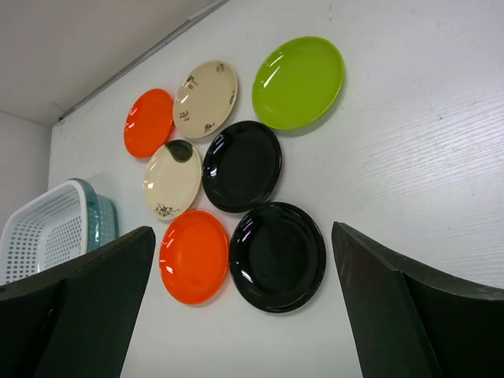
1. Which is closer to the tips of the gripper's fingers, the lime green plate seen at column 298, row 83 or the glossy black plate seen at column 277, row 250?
The glossy black plate.
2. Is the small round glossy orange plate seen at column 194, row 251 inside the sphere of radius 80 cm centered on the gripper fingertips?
Yes.
